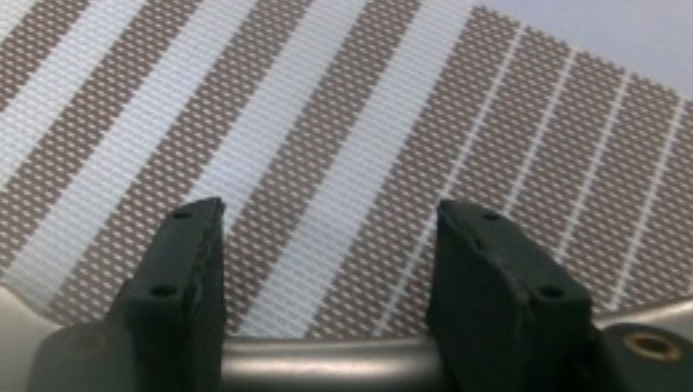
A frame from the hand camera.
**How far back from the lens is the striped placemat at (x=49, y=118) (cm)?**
I'd estimate 11.8 cm.

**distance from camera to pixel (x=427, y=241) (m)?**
Looks like 0.118 m.

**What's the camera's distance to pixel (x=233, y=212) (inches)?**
Around 4.5 in.

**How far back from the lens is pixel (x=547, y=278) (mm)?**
73 mm from the camera.

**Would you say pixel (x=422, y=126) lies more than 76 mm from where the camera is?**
Yep

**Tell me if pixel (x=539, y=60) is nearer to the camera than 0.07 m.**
Nope

